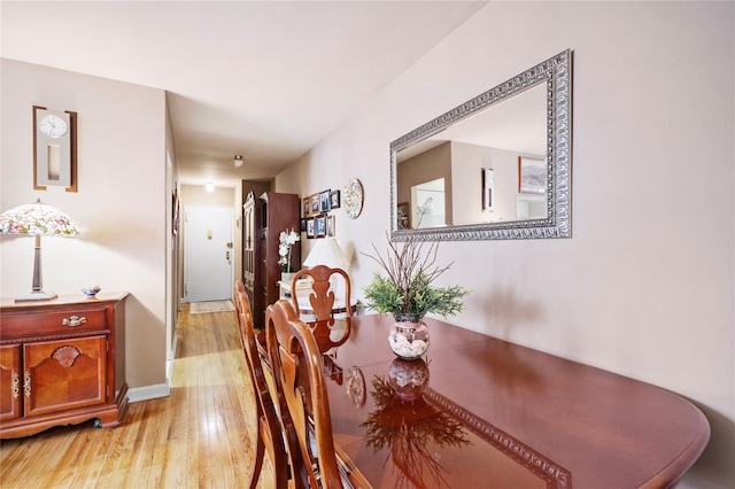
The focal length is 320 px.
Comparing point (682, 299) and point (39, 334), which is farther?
point (39, 334)

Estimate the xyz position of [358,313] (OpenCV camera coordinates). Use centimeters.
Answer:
(-8, 63, 292)

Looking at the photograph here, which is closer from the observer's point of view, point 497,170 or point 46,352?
point 497,170

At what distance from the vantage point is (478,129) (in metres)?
1.71

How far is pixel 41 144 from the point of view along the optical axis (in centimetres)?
228

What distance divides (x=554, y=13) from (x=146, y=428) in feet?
10.7

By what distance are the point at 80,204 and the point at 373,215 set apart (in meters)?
2.22

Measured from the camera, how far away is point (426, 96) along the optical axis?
6.93 feet

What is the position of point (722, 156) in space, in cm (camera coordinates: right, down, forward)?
(101, -25, 91)

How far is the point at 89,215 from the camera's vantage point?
2.42m

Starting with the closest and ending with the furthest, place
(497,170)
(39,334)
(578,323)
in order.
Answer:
1. (578,323)
2. (497,170)
3. (39,334)

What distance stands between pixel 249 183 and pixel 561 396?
6.50 metres

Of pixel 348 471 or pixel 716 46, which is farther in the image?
pixel 716 46

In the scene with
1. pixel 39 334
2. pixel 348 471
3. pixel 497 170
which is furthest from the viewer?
pixel 39 334

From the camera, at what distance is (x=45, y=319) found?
2021mm

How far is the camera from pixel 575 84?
1267mm

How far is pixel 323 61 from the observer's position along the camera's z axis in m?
2.24

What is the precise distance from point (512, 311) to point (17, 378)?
2879 millimetres

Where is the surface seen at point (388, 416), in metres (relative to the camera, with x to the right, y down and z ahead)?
(0.05, 0.43, 0.81)

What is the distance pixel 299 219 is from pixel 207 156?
1.57m

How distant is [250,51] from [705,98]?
226 cm

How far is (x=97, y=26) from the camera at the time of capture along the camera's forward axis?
1855mm

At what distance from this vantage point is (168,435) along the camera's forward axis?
6.86 ft
